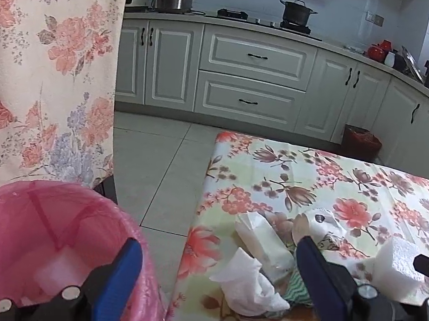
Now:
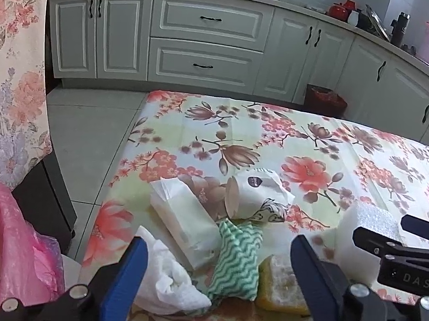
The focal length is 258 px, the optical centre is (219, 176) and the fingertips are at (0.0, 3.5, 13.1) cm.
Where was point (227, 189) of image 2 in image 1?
[294, 223]
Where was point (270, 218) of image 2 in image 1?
[328, 246]
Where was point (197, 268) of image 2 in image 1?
[275, 282]
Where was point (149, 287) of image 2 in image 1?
[245, 293]
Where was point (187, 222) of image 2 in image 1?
[269, 247]
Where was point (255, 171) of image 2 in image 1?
[318, 209]
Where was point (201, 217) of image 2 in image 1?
[278, 244]
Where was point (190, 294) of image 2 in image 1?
[277, 298]
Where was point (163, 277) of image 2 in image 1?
[258, 285]
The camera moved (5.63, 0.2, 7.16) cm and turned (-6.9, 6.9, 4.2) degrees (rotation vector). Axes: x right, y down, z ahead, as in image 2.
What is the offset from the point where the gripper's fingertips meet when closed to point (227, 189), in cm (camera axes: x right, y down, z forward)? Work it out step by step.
In image 1: (294, 223)
Lens distortion: too large to triangulate
Depth: about 27.4 cm
Right of the camera = (x - centre x) * depth / focal length = (227 - 219) * 27.4 / 258 = 0.8 cm
Down from the camera = (y - centre y) * depth / focal length = (189 - 176) * 27.4 / 258 = 1.4 cm
From the fingertips = (right, down, depth) - fingertips = (0.8, 1.4, 27.4) - (0.0, 3.5, 13.1) = (0.8, -2.1, 14.3) cm
Is that point where the fingertips would close? no
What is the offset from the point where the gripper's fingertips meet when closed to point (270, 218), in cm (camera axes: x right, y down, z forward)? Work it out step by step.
In image 1: (328, 246)
Lens distortion: too large to triangulate
Depth: about 24.4 cm
Right of the camera = (x - centre x) * depth / focal length = (270 - 219) * 24.4 / 258 = 4.8 cm
Down from the camera = (y - centre y) * depth / focal length = (218 - 176) * 24.4 / 258 = 4.0 cm
From the fingertips = (right, down, depth) - fingertips = (4.8, 4.0, 24.4) - (0.0, 3.5, 13.1) = (4.8, 0.5, 11.3) cm
Is that point where the fingertips would close? no
